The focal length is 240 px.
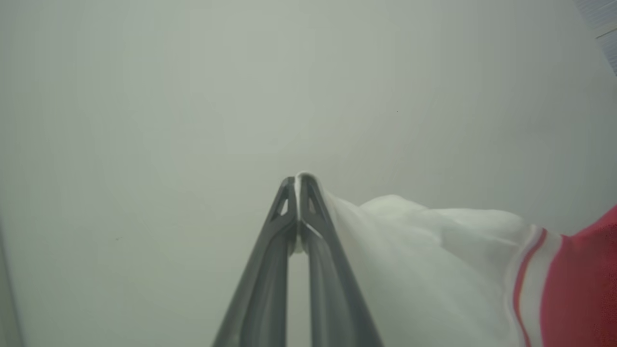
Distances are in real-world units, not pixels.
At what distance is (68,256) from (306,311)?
57.9 cm

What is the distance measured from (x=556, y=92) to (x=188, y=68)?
3.834 feet

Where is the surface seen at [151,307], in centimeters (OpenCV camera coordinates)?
(-35.6, 32.4, 52.1)

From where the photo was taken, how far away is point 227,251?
1.848ft

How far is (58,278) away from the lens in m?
0.514

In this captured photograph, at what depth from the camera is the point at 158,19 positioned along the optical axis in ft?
2.269

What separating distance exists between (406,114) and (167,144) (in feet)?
2.182

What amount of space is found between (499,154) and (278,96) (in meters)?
0.663

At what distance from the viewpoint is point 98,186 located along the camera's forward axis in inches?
22.41

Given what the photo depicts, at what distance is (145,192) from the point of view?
57.9 centimetres

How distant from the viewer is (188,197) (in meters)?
0.585

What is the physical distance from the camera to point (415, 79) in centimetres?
71.1

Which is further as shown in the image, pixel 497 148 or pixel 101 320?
pixel 497 148

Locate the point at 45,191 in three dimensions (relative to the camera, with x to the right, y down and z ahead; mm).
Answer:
(-652, 63, 551)

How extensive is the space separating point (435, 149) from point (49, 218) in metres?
1.016

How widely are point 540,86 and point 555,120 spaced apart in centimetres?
12.0

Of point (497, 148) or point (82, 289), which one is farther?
point (497, 148)

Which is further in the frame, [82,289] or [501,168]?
[501,168]

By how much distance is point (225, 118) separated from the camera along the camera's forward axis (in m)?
0.642

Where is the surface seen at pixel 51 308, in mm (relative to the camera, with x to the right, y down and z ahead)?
(-591, 331, 498)

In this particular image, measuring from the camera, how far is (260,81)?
0.675 metres
